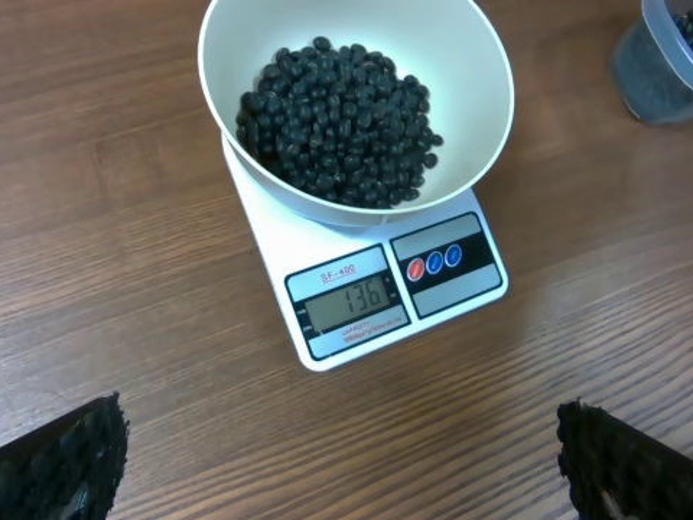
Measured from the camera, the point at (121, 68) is 33.0 centimeters away.
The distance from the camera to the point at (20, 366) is 26.8 centimeters.
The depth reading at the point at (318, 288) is 29.0 centimeters.
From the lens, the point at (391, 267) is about 30.3 centimeters away.
